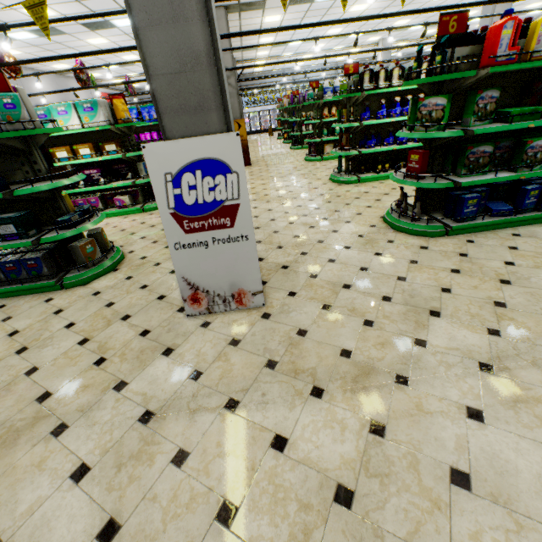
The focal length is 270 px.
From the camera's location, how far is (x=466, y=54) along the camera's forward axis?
3250 millimetres

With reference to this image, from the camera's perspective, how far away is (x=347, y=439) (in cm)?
167

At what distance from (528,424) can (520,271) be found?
1969mm

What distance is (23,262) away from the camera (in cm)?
357

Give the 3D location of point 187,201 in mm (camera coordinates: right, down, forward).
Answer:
(-773, -648, 2512)

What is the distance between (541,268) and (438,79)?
2393 millimetres

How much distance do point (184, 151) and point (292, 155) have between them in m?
10.8

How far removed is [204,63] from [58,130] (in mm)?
2309

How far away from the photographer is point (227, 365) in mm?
2283

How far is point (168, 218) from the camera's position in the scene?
256cm

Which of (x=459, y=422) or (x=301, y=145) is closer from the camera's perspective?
(x=459, y=422)

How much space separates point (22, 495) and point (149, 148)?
254 cm

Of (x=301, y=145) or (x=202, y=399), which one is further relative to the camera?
(x=301, y=145)

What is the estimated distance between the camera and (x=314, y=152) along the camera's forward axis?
1010 centimetres

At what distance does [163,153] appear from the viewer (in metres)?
2.36

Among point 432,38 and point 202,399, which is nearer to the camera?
point 202,399

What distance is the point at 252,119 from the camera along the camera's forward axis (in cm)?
2706

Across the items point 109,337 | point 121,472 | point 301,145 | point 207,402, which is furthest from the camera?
point 301,145

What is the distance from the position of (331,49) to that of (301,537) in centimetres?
2330

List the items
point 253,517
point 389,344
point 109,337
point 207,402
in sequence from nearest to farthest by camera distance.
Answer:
point 253,517
point 207,402
point 389,344
point 109,337

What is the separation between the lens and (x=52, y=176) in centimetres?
354

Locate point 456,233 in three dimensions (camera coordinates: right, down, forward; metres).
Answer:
(2.61, -0.53, 3.80)

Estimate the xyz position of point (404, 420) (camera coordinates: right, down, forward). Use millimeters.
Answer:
(854, 957, 1735)
